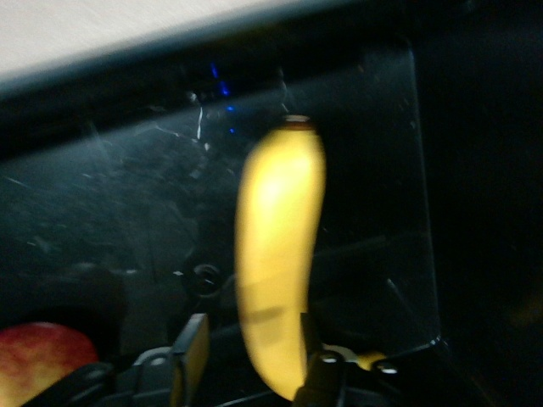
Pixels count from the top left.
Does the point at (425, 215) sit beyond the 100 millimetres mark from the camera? Yes.
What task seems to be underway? Picking up or placing fruit
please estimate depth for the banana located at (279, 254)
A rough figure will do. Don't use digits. One hundred sixty-eight millimetres.
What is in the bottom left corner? A red and yellow fruit, perhaps an apple
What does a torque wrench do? It tightens a bolt or nut to a set torque.
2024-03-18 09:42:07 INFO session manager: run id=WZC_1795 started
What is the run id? WZC_1795
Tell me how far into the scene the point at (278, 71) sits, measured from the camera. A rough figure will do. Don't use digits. One hundred sixty-nine millimetres.
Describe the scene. A black gripper reaches into a scratched, shiny black bin, with a yellow banana upright in the view between its fingers. A red and yellow fruit is partly visible at the lower left, and a pale surface shows beyond the bin at the top left. The picture is somewhat blurry.
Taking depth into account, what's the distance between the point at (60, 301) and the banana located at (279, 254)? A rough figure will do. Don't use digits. One hundred forty-four millimetres.
